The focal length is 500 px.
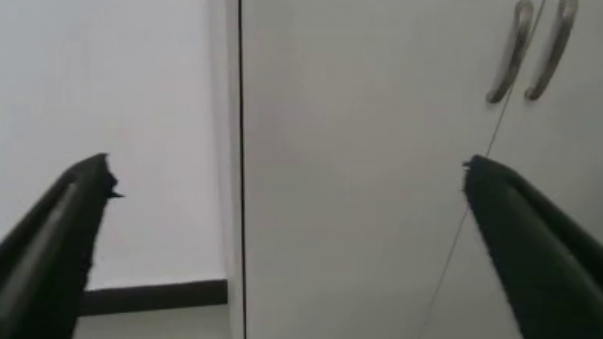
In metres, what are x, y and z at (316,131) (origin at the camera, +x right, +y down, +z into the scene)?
(0.010, -0.030, 0.416)

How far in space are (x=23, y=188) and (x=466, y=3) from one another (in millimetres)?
608

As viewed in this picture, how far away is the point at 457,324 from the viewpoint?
64.7 cm

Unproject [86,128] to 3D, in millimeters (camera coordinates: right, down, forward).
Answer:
(-288, -54, 645)

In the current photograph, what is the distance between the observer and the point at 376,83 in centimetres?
40.3

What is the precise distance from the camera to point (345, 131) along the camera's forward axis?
0.42 m

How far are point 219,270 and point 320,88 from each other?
1.729 ft

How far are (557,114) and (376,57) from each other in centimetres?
18.7

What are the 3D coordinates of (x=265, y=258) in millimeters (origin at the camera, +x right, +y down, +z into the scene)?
(-38, 88, 493)

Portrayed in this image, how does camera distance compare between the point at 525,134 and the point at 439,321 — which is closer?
the point at 525,134

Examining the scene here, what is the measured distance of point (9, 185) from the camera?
0.67m

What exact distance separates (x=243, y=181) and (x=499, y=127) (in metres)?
0.23

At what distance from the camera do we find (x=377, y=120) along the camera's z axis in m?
0.42

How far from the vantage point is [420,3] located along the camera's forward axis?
0.37 m

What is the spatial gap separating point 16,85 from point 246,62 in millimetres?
390

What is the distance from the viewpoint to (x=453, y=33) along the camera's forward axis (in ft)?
1.29

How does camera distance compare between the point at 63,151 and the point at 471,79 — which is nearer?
the point at 471,79

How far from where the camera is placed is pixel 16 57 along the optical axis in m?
0.57

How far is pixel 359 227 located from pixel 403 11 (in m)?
0.21

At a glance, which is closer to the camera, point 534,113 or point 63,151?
point 534,113

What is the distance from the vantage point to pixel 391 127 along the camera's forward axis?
0.43m
